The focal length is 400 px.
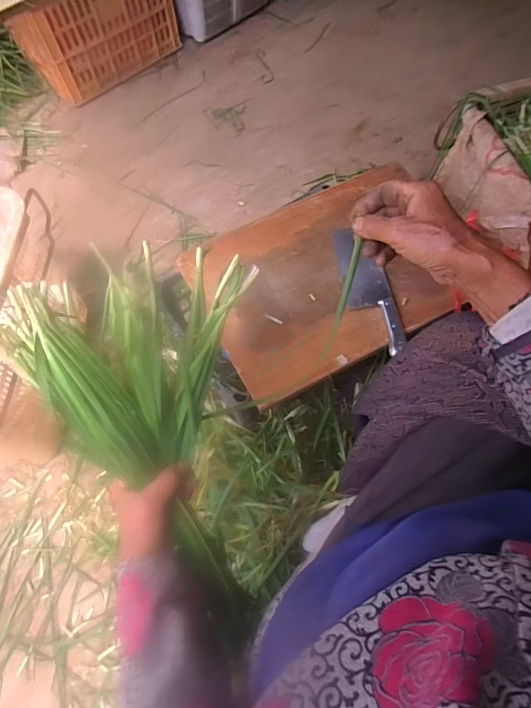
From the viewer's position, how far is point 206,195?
4.125ft

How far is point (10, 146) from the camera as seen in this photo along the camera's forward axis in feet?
4.54

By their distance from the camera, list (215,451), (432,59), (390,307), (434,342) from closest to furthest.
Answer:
(434,342), (390,307), (215,451), (432,59)

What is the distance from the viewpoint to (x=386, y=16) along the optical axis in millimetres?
1699

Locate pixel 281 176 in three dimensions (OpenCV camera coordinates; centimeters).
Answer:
(5.4, -58.5, 130.7)

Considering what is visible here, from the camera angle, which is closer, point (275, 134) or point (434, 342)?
point (434, 342)

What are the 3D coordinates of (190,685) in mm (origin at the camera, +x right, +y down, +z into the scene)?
(-69, 304, 365)

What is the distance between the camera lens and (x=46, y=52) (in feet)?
4.30

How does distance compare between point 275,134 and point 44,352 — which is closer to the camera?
point 44,352

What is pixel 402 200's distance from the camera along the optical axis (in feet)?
1.24

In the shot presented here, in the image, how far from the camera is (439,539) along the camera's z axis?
32.8cm

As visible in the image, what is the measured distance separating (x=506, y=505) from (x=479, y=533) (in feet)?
0.21

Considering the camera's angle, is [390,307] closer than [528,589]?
No

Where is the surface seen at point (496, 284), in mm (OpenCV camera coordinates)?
(192, -58, 331)

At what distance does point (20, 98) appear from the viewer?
1503 millimetres

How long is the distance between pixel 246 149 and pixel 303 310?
2.921 ft

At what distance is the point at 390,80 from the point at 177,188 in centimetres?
89.6

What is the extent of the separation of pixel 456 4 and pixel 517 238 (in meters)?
1.64

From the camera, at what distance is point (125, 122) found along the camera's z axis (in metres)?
1.43

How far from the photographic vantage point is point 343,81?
144.4 centimetres

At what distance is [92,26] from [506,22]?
1.62 m

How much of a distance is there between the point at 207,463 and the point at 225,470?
3.8 cm

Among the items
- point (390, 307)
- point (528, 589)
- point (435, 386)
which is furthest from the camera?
point (390, 307)
